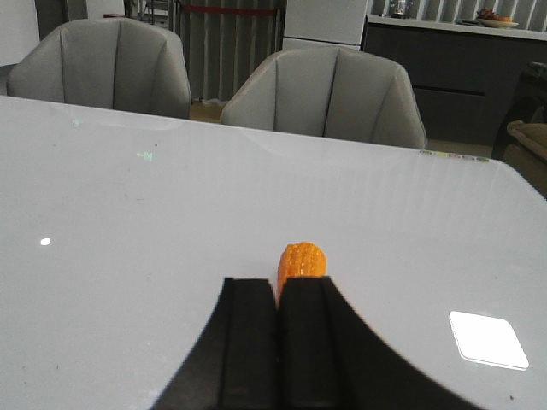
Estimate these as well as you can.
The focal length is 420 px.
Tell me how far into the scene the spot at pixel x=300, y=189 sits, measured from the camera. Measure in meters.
Approximately 0.645 meters.

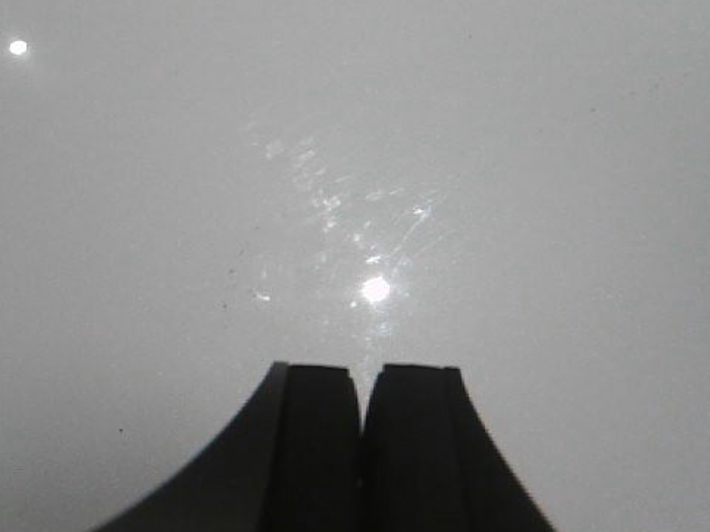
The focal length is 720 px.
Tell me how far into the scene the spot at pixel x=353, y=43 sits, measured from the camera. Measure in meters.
Approximately 0.459 meters.

